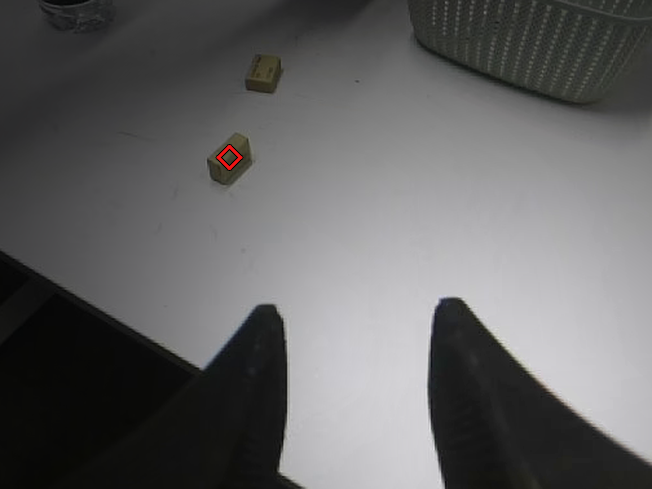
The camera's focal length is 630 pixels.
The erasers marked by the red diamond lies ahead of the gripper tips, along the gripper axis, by 12.4 in.
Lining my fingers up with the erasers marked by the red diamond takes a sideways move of 3.3 in to the left.
